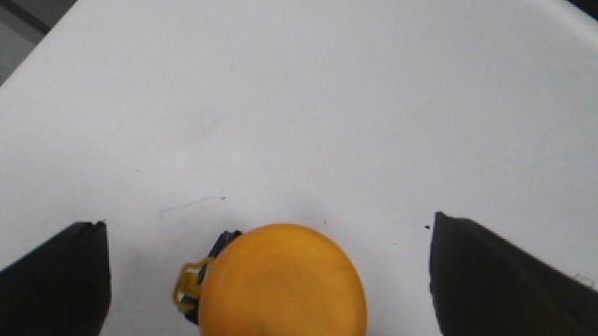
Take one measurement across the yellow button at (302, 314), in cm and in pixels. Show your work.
Physical size ≈ 3.8 cm
Edge pixels: (199, 314), (365, 314)
Size in pixels = 365 - 199 = 166 px
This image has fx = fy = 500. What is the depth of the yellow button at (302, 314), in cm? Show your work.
Depth = focal length · physical size / size in pixels = 500 · 3.8 / 166 = 11.4 cm
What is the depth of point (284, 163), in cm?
20.1
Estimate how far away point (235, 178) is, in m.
0.195
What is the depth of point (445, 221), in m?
0.112
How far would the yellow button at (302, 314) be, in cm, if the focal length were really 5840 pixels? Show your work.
Depth = focal length · physical size / size in pixels = 5840 · 3.8 / 166 = 133.7 cm
